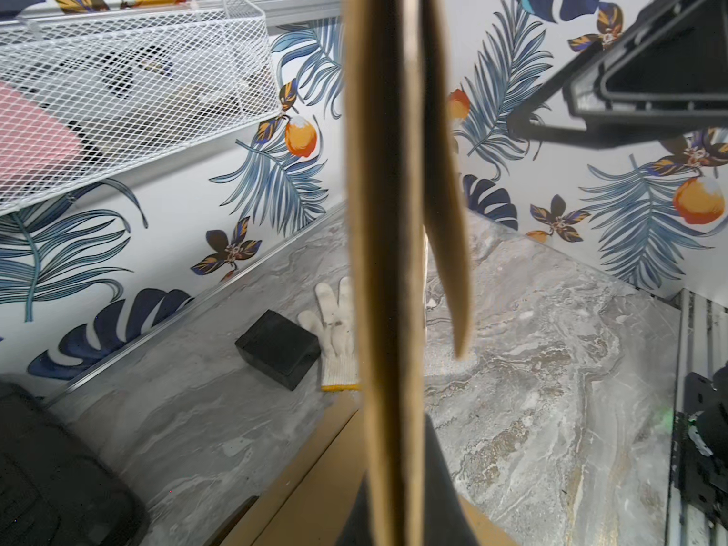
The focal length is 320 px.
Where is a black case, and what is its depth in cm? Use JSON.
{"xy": [42, 497], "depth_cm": 30.6}
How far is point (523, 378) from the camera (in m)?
0.52
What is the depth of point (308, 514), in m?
0.37
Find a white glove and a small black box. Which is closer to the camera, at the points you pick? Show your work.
White glove: at (335, 332), depth: about 54.1 cm
Small black box: at (278, 346), depth: about 47.7 cm
Comparison: 47.7 < 54.1
Answer: small black box
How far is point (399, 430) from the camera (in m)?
0.07
